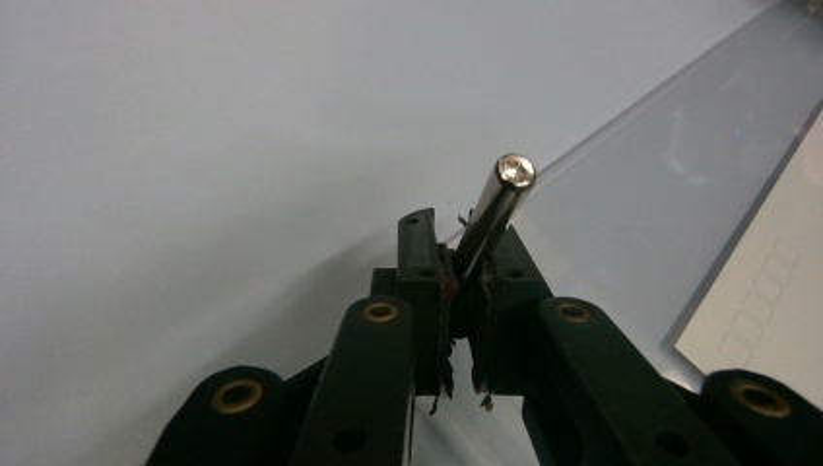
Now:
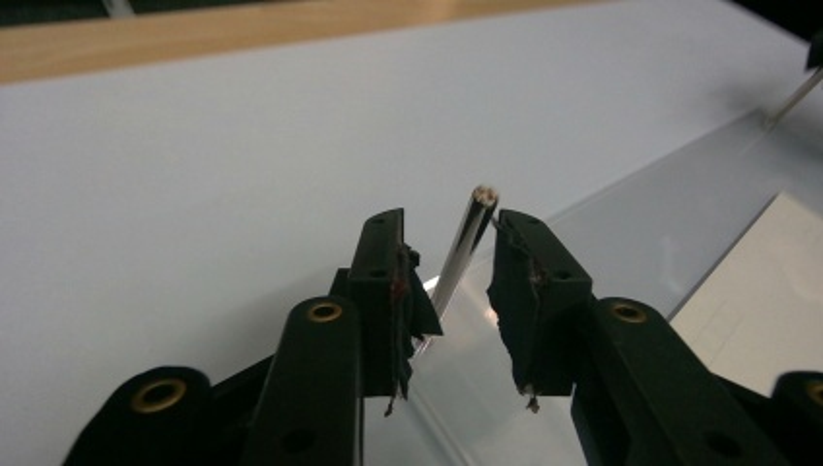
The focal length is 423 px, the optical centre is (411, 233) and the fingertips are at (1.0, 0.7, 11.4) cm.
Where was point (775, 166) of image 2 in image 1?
[817, 64]
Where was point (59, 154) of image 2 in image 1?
out of view
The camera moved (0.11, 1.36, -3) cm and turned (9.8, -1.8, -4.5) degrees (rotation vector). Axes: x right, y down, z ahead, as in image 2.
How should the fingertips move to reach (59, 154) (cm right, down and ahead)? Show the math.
Match in image 1: out of view, so can't triangulate
Estimated depth ≈ 16.1 cm
Right of the camera ≈ -13.6 cm
Down from the camera ≈ -3.1 cm
Offset = (right, down, depth) − fingertips = (-13.6, -3.1, 16.1) − (1.0, 0.7, 11.4) = (-14.6, -3.8, 4.7) cm
Would the fingertips close on that exact spot? no
